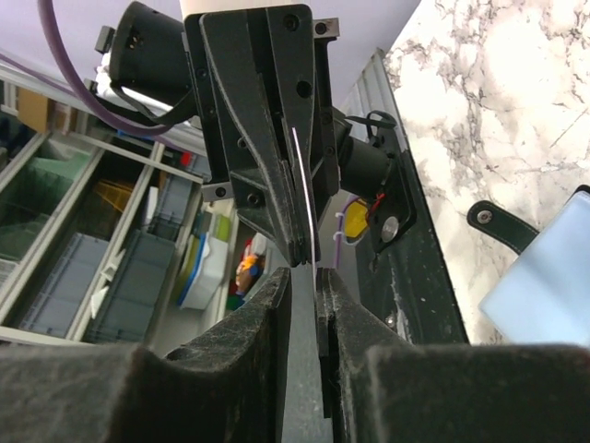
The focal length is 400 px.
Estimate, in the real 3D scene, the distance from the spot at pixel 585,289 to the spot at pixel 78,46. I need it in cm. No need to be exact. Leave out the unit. 79
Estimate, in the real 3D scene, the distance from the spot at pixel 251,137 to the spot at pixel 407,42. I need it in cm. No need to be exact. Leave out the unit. 48
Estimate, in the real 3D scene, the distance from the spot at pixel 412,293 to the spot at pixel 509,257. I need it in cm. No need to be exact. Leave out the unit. 11
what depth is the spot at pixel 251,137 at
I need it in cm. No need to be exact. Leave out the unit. 18
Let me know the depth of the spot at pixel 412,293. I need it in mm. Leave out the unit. 369
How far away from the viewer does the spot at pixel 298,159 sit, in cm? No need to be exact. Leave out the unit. 17
